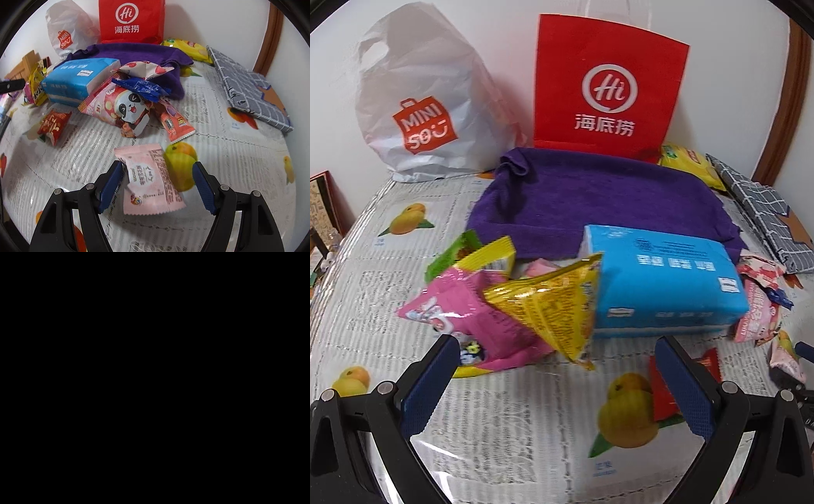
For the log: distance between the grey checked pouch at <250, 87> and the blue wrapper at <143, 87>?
around 0.311 metres
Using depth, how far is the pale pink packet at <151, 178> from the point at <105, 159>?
around 0.060 metres
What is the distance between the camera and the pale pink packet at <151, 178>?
around 0.095 metres
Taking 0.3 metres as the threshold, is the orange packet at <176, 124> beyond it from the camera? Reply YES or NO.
NO
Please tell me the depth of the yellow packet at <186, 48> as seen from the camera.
around 0.328 metres
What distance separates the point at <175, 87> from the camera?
around 0.196 metres
